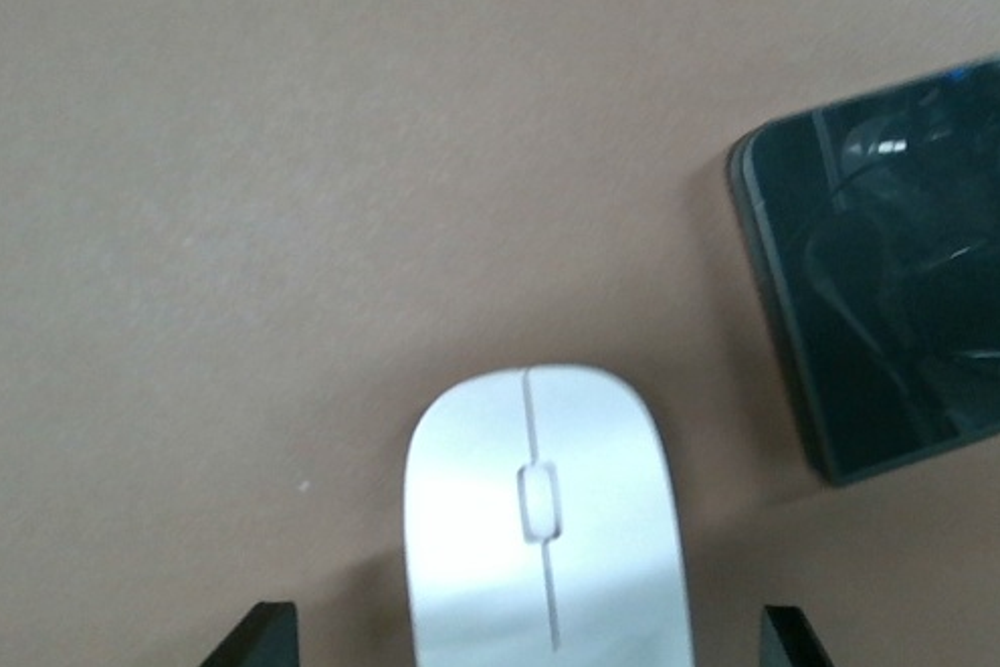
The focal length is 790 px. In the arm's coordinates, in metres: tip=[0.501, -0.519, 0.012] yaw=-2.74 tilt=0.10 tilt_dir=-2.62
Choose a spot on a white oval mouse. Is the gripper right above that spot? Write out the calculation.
White oval mouse: pixel (540, 516)
Spot straight below the gripper: (530, 624)
Offset right in the image ≈ 0.002 m
Offset up in the image ≈ 0.023 m
Image right, in the arm's axes = (cos(yaw), sin(yaw)) = (cos(-2.74), sin(-2.74)) = (-0.920, -0.391)
Image up, in the arm's axes = (-sin(yaw), cos(yaw)) = (0.391, -0.920)
Move = offset right × image right + offset up × image up = 0.002 × (-0.920, -0.391) + 0.023 × (0.391, -0.920) = (0.007, -0.022) m
New position = tip + move = (0.501, -0.519) + (0.007, -0.022) = (0.508, -0.541) m
Distance to move = √(0.007² + (-0.022)²) = 0.023 m
Lined up (within 0.02 m)? 0.023 ≥ 0.02, so no
